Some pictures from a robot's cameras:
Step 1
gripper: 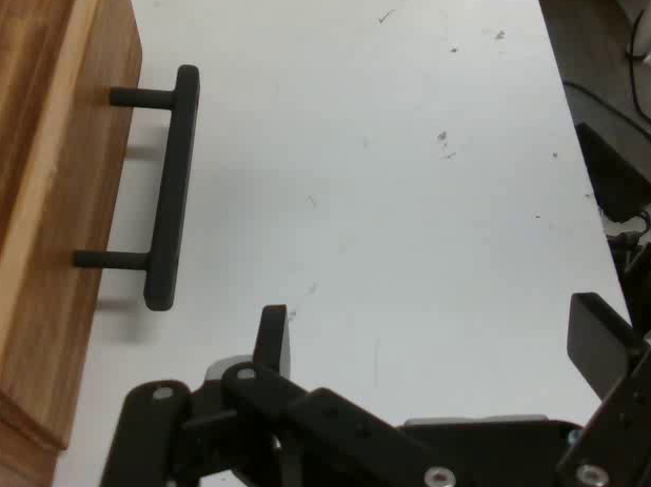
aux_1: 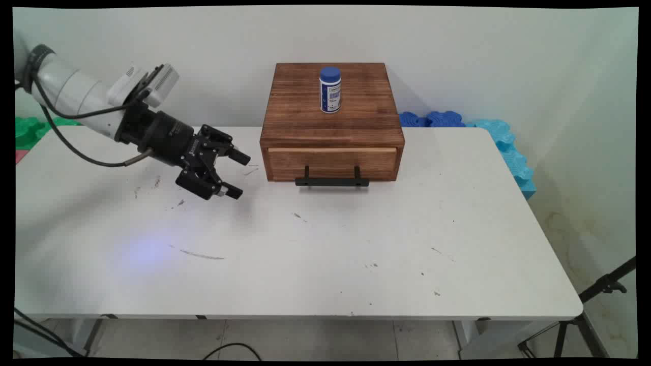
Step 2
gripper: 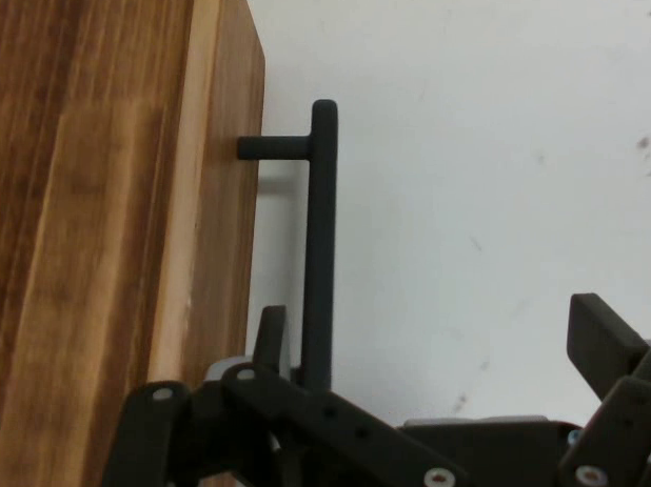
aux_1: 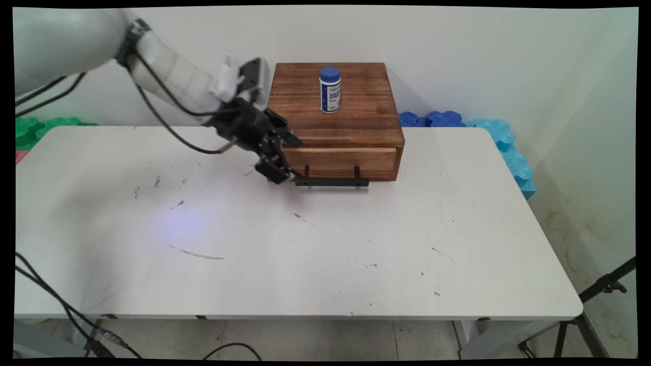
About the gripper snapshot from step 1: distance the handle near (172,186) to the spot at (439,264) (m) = 0.184
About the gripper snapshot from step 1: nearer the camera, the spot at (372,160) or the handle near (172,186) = handle near (172,186)
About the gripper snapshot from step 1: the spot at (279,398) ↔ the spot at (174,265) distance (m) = 0.245
